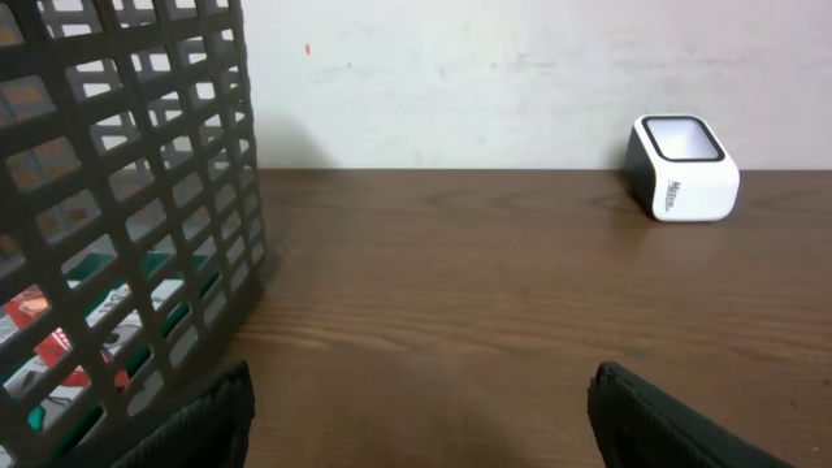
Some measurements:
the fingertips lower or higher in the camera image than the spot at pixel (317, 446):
Higher
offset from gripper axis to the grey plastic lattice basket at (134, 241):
Left by 139 mm, then down by 21 mm
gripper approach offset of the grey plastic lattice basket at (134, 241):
112 mm
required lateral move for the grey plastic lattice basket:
Left
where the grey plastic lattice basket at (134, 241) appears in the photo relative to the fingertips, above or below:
Above
